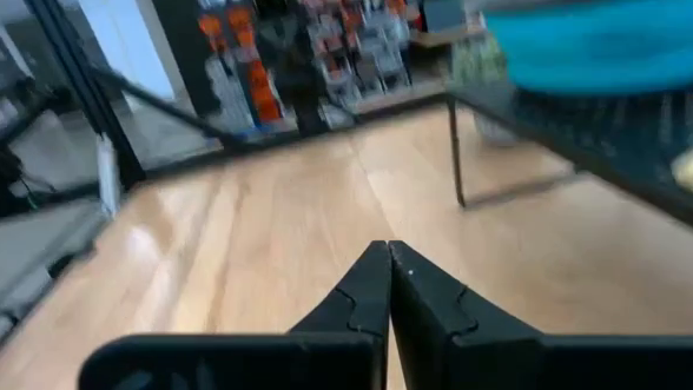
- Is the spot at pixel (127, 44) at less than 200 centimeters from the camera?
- no
